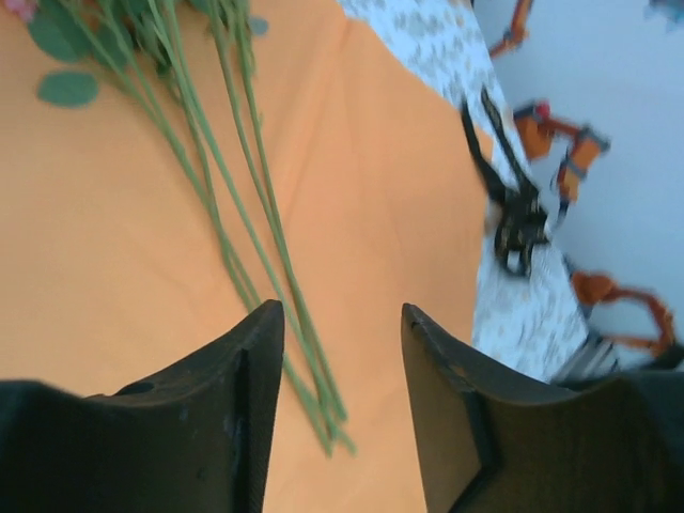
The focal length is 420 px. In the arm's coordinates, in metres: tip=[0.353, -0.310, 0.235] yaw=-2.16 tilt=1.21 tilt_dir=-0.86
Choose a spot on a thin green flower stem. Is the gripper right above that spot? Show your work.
Thin green flower stem: at (217, 27)
Going straight down, the gripper lands at: (185, 340)
Error right in the picture ≈ -0.004 m
Error up in the picture ≈ 0.275 m
Picture right, in the arm's axes = (cos(yaw), sin(yaw)) = (cos(-2.16), sin(-2.16)) = (-0.556, -0.831)
Picture up, in the arm's axes = (-sin(yaw), cos(yaw)) = (0.831, -0.556)
Move = error right * picture right + error up * picture up = -0.004 * (-0.556, -0.831) + 0.275 * (0.831, -0.556) = (0.231, -0.150) m
Target = tip + move = (0.353, -0.310) + (0.231, -0.150) = (0.584, -0.460) m
Distance to move = sqrt(0.231^2 + (-0.150)^2) = 0.275 m
Lined up (within 0.02 m)? 0.275 >= 0.02, so no
